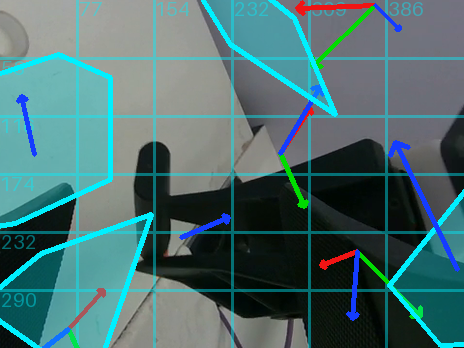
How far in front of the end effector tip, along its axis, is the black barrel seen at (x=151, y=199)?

2.5 centimetres

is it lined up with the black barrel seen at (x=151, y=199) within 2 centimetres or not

no

